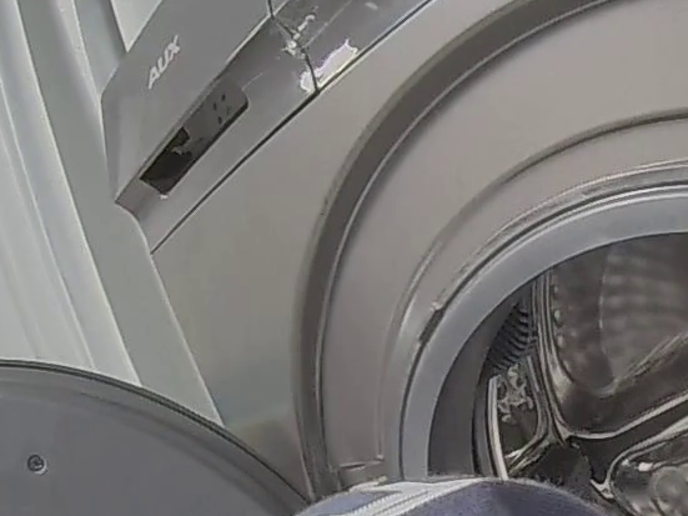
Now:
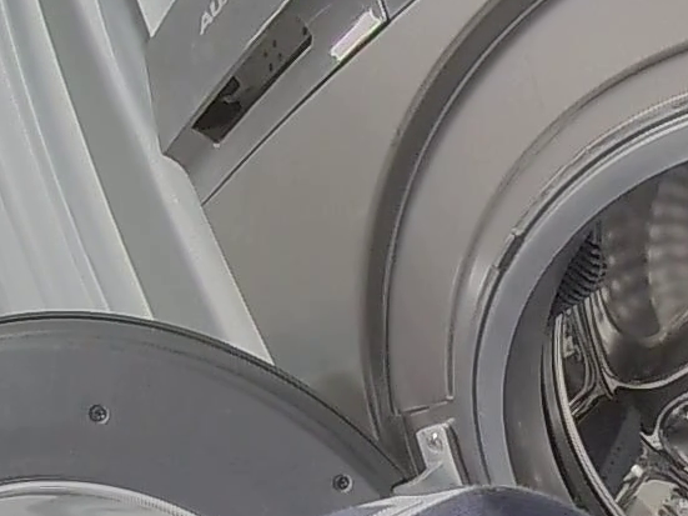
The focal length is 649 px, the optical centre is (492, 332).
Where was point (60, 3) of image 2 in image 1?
[43, 23]
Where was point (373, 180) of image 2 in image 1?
[306, 245]
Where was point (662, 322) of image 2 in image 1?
[615, 374]
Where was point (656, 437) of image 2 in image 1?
[607, 487]
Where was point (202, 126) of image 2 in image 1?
[150, 178]
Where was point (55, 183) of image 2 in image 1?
[31, 202]
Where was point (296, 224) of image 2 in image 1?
[236, 280]
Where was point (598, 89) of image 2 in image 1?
[516, 169]
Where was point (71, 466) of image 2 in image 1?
[10, 513]
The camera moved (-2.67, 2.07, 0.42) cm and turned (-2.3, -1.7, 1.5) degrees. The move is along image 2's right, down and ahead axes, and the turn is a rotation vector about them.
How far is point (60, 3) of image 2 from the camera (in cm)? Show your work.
Match in image 1: (43, 23)
Lens distortion: too large to triangulate
Depth ~ 116.8 cm
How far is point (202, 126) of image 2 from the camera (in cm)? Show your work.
Match in image 1: (150, 178)
Lens distortion: too large to triangulate
Depth ~ 36.7 cm
